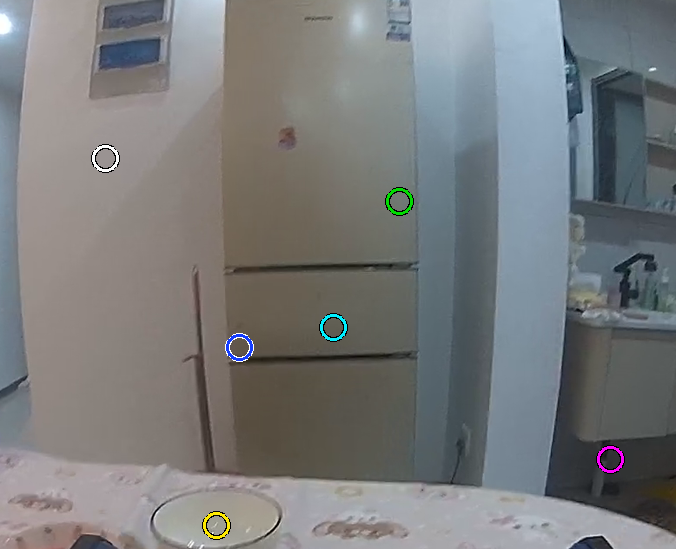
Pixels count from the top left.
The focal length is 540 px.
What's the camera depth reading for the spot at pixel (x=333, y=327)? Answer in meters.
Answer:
1.43
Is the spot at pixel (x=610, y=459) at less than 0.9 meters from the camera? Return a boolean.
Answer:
false
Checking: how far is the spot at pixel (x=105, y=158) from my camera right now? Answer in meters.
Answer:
1.83
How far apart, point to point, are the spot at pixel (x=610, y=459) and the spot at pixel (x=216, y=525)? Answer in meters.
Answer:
2.10
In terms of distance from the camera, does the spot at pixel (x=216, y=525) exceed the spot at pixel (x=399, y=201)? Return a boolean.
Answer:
false
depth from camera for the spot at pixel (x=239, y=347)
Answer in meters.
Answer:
1.42
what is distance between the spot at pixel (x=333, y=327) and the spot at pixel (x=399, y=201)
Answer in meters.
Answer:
0.38
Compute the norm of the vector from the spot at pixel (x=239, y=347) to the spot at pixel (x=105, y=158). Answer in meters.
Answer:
0.96
